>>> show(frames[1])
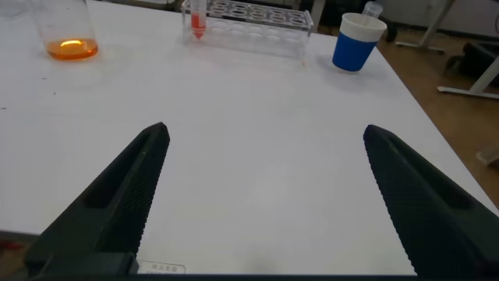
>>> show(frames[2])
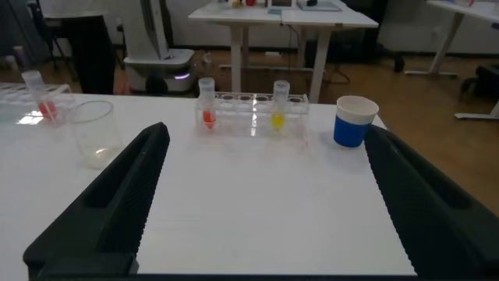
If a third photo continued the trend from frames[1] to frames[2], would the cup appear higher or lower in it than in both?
lower

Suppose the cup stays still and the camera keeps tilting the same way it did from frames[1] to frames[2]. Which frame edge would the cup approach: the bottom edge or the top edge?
the bottom edge

